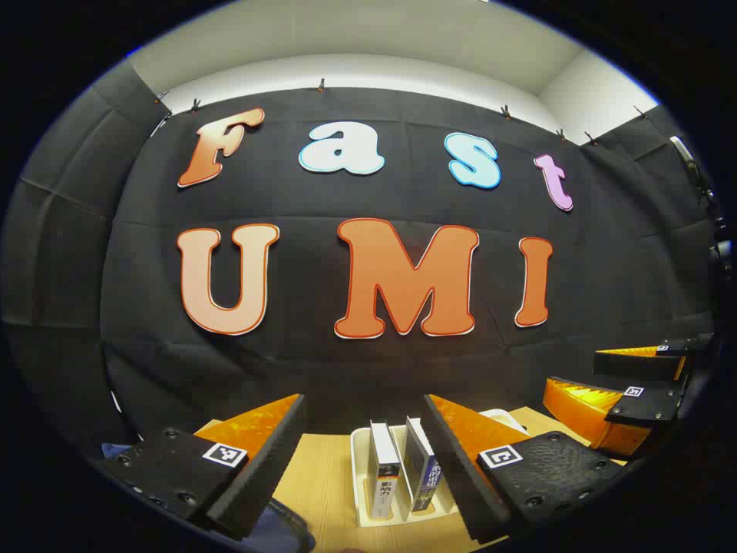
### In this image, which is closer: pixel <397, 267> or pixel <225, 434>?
pixel <225, 434>

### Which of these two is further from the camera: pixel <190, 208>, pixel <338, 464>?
pixel <190, 208>

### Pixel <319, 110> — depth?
roughly 60 cm

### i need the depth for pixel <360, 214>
roughly 60 cm

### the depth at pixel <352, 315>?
roughly 59 cm

